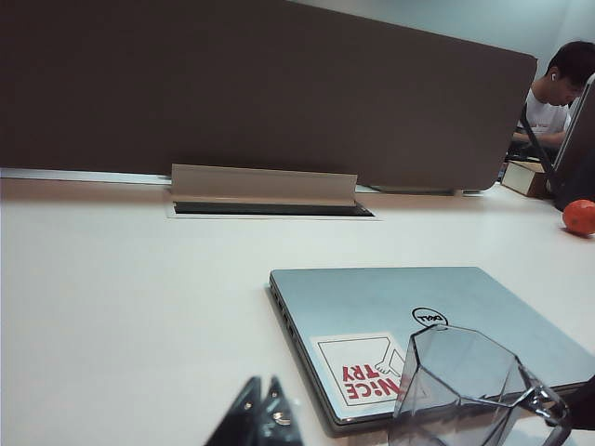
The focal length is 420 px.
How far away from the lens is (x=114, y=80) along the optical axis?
0.67 metres

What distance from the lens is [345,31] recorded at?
2.470 ft

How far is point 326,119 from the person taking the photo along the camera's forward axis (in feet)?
2.69

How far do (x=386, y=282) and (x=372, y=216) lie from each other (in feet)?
0.96

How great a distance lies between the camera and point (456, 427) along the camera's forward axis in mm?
258

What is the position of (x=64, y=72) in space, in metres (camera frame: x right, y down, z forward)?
(-0.365, -0.229, 0.643)

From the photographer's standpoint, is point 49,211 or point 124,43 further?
point 124,43

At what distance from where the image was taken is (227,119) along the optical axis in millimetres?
757

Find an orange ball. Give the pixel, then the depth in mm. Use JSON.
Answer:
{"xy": [580, 216], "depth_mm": 902}

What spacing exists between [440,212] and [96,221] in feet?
2.17

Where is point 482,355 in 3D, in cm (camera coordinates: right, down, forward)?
(13.0, 9.6, 31.0)

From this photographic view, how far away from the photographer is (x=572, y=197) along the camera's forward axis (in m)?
1.08

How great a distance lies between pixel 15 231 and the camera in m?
0.54

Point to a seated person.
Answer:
(557, 94)

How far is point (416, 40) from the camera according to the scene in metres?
0.81

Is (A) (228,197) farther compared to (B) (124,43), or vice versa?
(A) (228,197)

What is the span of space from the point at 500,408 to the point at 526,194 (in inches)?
42.01

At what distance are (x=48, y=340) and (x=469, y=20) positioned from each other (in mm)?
1872
